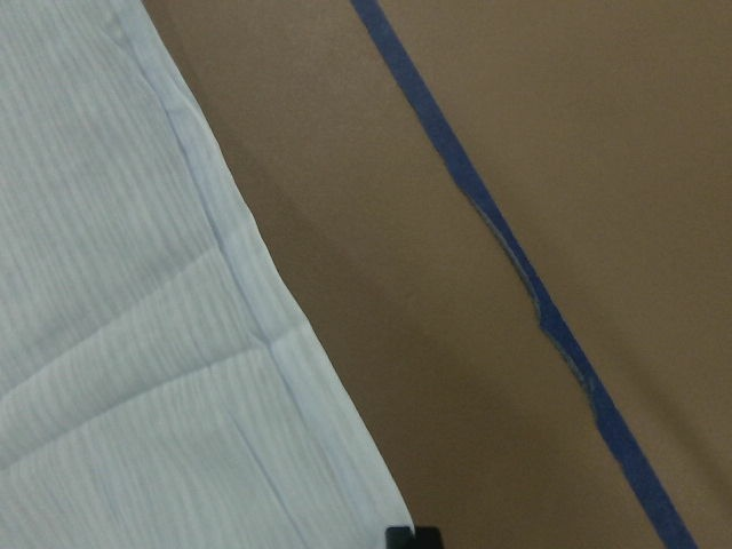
Measured from the camera, the farther of the point at x=49, y=25 and the point at x=232, y=469 is the point at x=49, y=25.
Seen from the camera, the point at x=594, y=113 lies at a depth of 0.214 m.
In this image, the depth of the point at x=434, y=41 is roughly 0.224 m.
The camera depth at the point at x=709, y=138 is 0.208 m.
distance from the point at x=349, y=170 to the point at x=232, y=469 is roughly 0.126 m
Looking through the camera, the point at x=349, y=170 is about 0.218 m away.
The point at x=397, y=66 has a depth from the camera of 0.224 m.
